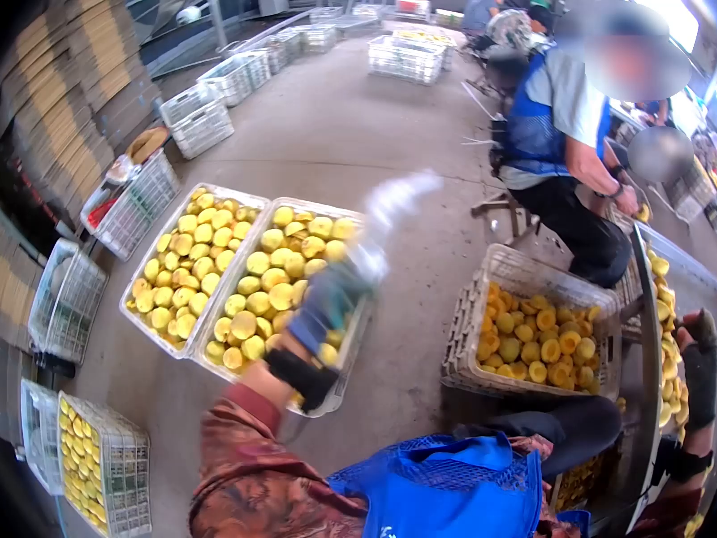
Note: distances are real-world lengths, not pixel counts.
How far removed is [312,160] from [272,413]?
3.820 ft

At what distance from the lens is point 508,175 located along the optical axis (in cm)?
77.0

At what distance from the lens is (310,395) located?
315 millimetres

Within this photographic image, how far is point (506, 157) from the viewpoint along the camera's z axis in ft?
2.440

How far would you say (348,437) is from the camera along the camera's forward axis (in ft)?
2.231

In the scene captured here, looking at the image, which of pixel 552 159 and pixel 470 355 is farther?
pixel 552 159

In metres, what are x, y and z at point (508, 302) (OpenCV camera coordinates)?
(0.497, 0.113, 0.818)

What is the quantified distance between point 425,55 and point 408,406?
212.6 cm

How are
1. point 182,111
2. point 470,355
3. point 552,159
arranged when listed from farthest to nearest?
point 182,111
point 552,159
point 470,355

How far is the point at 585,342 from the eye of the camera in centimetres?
58.9

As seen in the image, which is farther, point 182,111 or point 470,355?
point 182,111

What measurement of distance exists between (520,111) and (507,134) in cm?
12.0

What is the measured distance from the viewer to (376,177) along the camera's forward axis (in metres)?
1.132

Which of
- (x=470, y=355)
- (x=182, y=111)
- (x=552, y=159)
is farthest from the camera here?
(x=182, y=111)

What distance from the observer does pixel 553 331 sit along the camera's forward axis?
697 millimetres

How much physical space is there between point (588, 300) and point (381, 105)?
1.540m

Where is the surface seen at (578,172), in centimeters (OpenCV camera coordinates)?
(56.7, -25.0, 51.2)

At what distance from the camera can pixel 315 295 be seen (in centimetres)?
34.8

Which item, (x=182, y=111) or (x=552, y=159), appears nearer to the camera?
(x=552, y=159)

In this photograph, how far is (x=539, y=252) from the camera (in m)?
0.991

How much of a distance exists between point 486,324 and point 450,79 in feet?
6.818

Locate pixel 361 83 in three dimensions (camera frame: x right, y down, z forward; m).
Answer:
(0.010, -1.394, 1.737)

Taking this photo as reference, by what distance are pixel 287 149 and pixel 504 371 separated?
1.338 m
